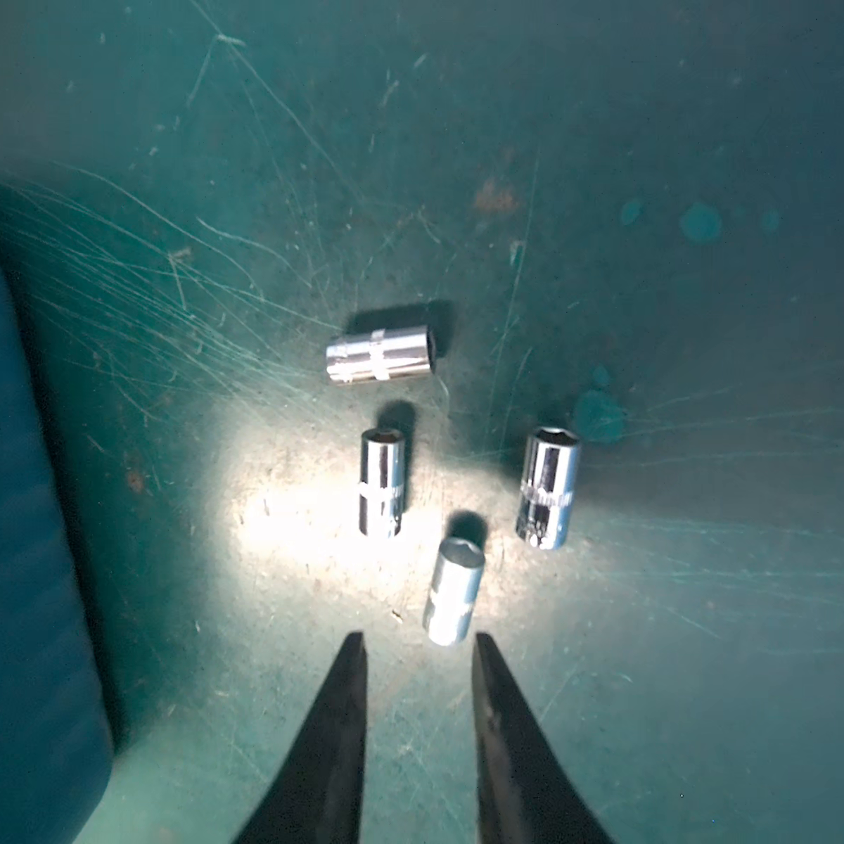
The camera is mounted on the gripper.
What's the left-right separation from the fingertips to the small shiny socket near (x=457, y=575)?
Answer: 0.013m right
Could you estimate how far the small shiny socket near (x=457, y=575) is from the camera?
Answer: 0.122m
